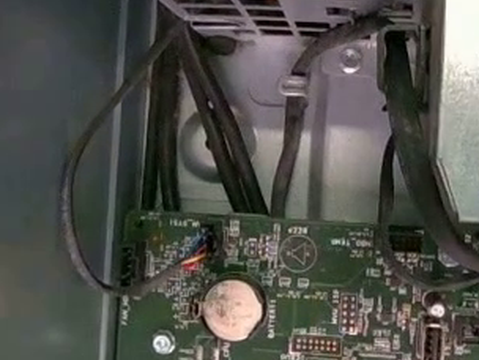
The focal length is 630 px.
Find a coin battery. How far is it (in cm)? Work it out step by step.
Location: (232, 308)
Edges: (211, 287), (254, 329)
Apparent size = sqrt((254 - 211)^2 + (329 - 287)^2) = 60 px
True size: about 2.0 cm
Distance = focal length * true size / apparent size = 630 * 2.0 / 60 = 21.0 cm
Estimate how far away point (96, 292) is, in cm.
20.1
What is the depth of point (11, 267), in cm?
15.1
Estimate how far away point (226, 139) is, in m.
0.223
